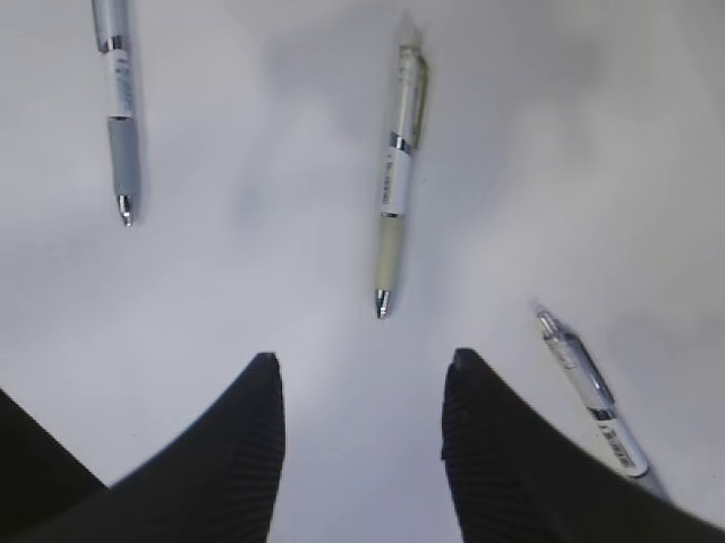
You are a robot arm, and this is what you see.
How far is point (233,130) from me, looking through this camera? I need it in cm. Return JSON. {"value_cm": 29.4}
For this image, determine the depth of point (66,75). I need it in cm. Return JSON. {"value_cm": 29.5}
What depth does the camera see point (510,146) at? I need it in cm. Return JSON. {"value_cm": 28.7}
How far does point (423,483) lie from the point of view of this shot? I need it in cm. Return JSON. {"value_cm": 30.4}
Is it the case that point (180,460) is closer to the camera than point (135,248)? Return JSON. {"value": true}
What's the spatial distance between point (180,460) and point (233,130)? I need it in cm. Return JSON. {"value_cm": 24.0}
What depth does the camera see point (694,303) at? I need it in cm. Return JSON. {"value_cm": 28.8}
